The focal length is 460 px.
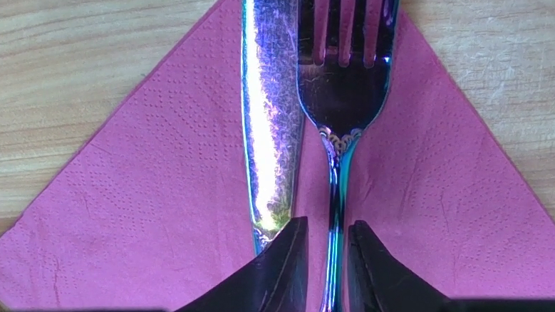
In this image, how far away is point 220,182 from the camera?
0.530ft

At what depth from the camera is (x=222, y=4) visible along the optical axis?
13.5cm

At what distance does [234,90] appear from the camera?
0.480 ft

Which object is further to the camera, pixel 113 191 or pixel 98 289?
pixel 98 289

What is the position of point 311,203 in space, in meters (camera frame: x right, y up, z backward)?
(0.012, -0.016, -0.156)

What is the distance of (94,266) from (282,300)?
0.131m

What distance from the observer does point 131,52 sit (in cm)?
15.0

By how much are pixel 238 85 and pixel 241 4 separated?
0.080 ft

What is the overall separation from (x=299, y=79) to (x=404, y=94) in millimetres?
31

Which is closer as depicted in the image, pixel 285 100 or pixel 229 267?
pixel 285 100

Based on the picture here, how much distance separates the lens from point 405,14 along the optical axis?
125 mm

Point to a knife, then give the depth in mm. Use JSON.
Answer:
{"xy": [268, 85], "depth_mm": 141}

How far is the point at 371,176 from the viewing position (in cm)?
14.8

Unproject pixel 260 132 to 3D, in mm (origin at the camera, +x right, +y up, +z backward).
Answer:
(-5, 7, -148)

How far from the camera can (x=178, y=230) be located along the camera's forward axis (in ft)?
0.573

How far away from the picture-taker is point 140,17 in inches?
5.67

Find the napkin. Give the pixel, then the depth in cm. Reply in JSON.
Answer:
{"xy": [144, 202], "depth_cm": 17.3}

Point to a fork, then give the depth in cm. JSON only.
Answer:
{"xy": [343, 85], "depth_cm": 13.0}
